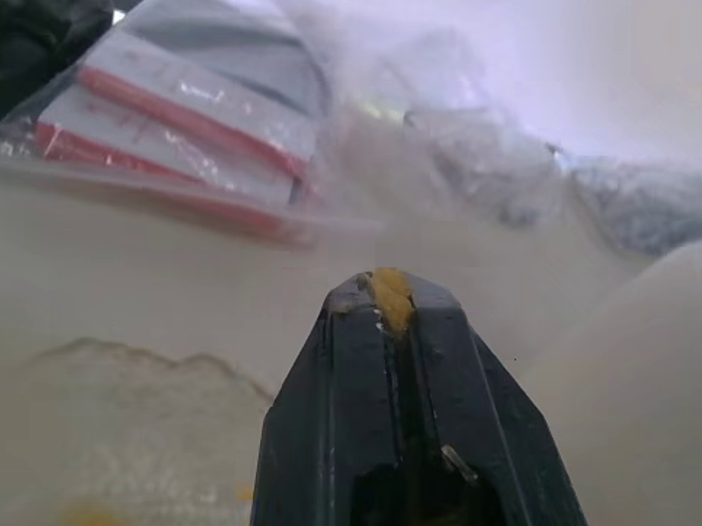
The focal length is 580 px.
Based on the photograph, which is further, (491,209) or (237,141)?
(491,209)

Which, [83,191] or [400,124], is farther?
[400,124]

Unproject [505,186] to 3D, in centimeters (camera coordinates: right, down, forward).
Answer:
(13.3, -6.7, 50.1)

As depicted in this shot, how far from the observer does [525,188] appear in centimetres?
51.0

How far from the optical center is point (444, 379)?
0.220ft

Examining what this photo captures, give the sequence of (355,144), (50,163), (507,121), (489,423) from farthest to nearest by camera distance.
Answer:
(507,121)
(355,144)
(50,163)
(489,423)

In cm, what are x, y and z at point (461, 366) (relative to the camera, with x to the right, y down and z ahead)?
(1.3, 1.2, 6.9)

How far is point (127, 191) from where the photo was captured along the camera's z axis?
0.340 meters

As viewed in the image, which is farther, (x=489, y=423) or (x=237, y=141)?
(x=237, y=141)

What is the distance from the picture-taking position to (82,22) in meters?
0.356

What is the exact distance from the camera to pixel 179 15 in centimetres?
41.5

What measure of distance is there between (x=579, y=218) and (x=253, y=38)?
361 millimetres

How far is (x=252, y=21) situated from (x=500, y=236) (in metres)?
0.271

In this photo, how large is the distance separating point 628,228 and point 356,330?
1.883ft

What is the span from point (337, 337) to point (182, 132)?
0.939 feet

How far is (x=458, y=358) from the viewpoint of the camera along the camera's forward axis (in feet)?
0.231

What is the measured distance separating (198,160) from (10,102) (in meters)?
0.110

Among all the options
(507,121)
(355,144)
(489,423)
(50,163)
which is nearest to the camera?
(489,423)

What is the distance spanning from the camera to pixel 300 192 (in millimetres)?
345

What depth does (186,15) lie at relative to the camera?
41.7cm

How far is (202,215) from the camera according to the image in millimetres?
353

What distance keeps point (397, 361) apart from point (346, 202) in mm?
298

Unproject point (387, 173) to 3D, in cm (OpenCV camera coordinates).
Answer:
(2.9, -7.3, 46.7)
